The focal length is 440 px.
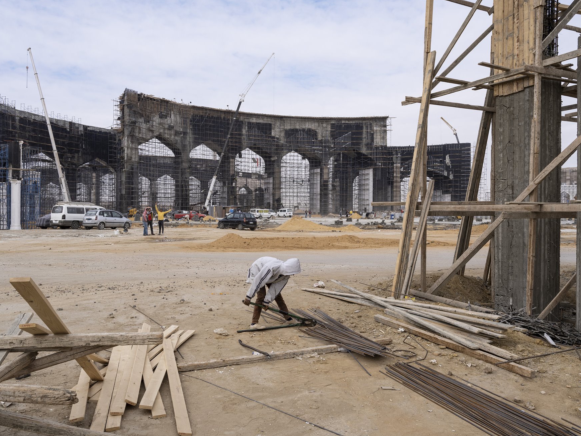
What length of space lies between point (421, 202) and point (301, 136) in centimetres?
4839

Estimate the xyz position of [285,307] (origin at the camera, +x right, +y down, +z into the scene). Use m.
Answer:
(-0.07, 1.35, 6.62)

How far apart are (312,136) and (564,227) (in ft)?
99.1

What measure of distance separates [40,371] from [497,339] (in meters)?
5.49

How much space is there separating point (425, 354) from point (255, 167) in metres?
52.7

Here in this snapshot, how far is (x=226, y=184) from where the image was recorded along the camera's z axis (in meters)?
53.2

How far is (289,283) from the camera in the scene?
9.82 m

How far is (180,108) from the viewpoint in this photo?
1922 inches

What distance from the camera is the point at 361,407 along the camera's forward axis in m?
4.13

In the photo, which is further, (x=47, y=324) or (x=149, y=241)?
(x=149, y=241)

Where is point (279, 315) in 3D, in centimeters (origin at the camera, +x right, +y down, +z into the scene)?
(-18, 160, 719)

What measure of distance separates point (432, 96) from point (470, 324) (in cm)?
443

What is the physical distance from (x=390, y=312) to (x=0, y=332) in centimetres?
567

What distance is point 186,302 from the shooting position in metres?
7.93

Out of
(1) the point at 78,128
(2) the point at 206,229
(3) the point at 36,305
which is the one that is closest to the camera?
(3) the point at 36,305

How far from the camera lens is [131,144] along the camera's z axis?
44.7 m

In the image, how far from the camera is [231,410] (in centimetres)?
403

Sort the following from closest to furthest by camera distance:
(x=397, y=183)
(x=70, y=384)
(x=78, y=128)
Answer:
1. (x=70, y=384)
2. (x=78, y=128)
3. (x=397, y=183)

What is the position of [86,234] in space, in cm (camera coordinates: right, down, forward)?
(-1162, 91, 2480)

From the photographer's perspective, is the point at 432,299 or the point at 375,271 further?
the point at 375,271

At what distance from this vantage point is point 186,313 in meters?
7.28

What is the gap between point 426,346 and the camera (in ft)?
18.8

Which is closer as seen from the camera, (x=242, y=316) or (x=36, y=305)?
(x=36, y=305)
